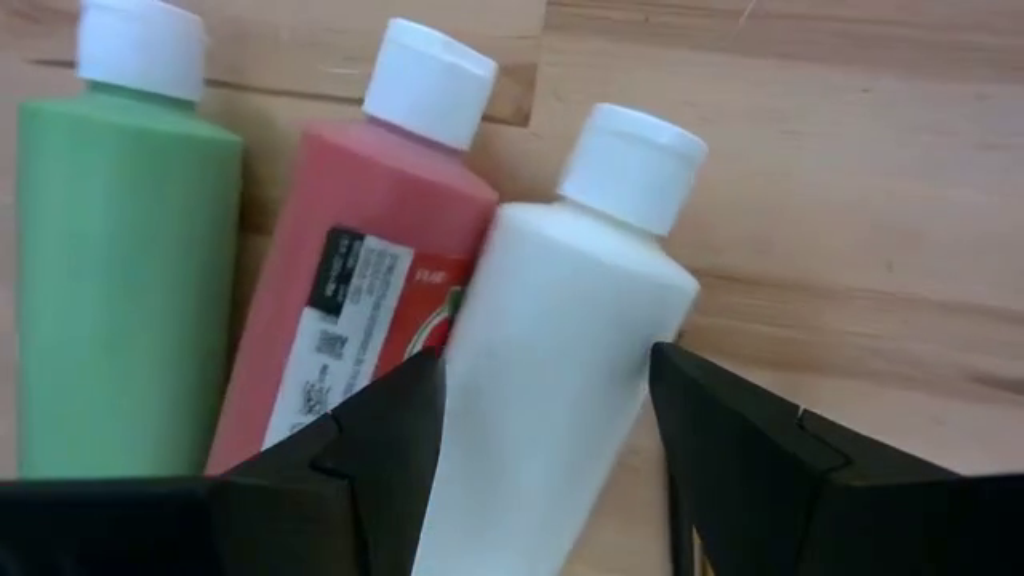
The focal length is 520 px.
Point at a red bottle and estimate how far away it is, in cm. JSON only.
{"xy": [360, 263], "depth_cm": 11.2}
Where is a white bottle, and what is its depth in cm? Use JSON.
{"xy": [551, 346], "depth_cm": 10.9}
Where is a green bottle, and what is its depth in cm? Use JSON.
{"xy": [119, 255], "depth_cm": 12.7}
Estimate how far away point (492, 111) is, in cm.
14.9
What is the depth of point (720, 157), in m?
0.14
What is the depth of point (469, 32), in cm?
14.6
